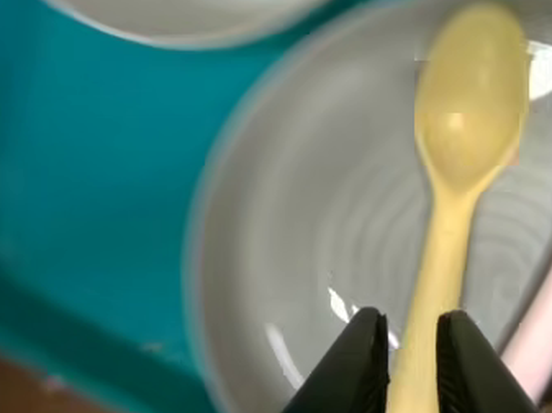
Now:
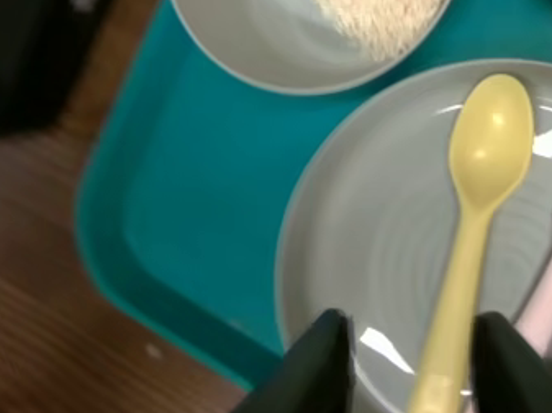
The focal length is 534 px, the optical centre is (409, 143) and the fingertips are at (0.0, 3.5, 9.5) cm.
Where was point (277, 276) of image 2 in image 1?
[191, 285]
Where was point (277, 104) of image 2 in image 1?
[171, 62]
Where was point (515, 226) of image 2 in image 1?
[507, 212]
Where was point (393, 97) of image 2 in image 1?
[330, 46]
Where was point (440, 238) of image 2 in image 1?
[409, 231]
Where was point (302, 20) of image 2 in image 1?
out of view
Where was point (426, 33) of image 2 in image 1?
out of view
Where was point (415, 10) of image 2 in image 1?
out of view
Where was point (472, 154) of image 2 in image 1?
[446, 118]
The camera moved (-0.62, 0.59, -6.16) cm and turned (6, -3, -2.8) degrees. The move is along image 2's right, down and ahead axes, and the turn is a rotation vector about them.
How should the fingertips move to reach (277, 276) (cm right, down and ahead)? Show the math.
In image 1: (191, 285)
Lens distortion: small
Corrected for the turn = (191, 285) rotated by (-6, 3, 2.8) degrees = (208, 333)
Shift in x = 208 - 277 = -69 px
Pixels from centre = 208 - 409 = -201 px
Depth = (focal length · move right - pixels from centre · move ahead) / shift = (534 · (-0.62) - (-201) · (-6.16)) / (-69) = (-331.08 - 1238.16) / (-69) = -1569.24 / (-69) = 22.7 cm
Right of the camera = (x - centre x) · depth / focal length = (277 - 409) · 22.7 / 534 = -5.6 cm
Down from the camera = (y - centre y) · depth / focal length = (276 - 143) · 22.7 / 534 = 5.7 cm
From the fingertips = (right, down, depth) - fingertips = (-5.6, 5.7, 22.7) - (0.0, 3.5, 9.5) = (-5.6, 2.2, 13.2) cm
If I closed now, would that point be between the fingertips? no
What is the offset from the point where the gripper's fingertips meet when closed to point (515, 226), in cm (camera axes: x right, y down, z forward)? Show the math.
In image 1: (507, 212)
Lens distortion: small
Corrected for the turn = (507, 212) rotated by (-6, 3, 2.8) degrees = (533, 277)
Shift in y = 277 - 226 = 51 px
Pixels from centre = 277 - 143 = 134 px
Depth = (focal length · move down - pixels from centre · move ahead) / shift = (534 · 0.59 - 134 · (-6.16)) / 51 = (315.06 - (-825.44)) / 51 = 1140.5 / 51 = 22.4 cm
Right of the camera = (x - centre x) · depth / focal length = (515 - 409) · 22.4 / 534 = 4.4 cm
Down from the camera = (y - centre y) · depth / focal length = (226 - 143) · 22.4 / 534 = 3.5 cm
From the fingertips = (right, down, depth) - fingertips = (4.4, 3.5, 22.4) - (0.0, 3.5, 9.5) = (4.4, 0.0, 12.9) cm
If I closed now, would that point be between the fingertips? no
